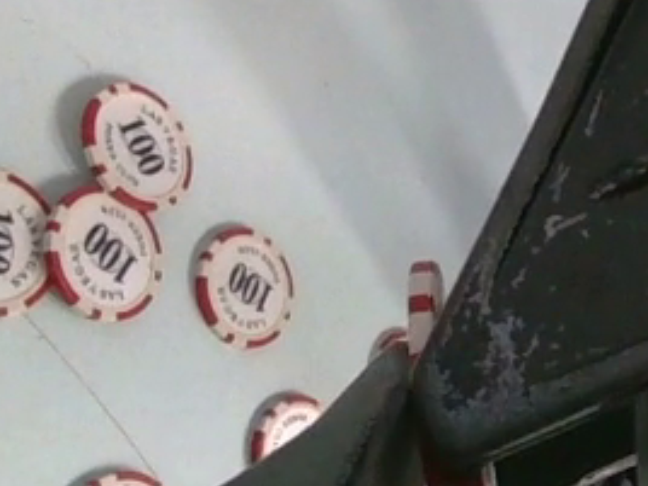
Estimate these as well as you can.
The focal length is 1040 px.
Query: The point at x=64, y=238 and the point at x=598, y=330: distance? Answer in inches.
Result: 8.6
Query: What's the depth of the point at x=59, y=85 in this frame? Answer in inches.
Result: 12.7
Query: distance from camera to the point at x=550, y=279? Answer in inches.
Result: 4.8
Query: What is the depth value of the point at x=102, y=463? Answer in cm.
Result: 31.3
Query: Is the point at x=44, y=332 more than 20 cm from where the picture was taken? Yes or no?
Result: Yes.
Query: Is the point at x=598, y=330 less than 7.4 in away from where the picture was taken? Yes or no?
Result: Yes.
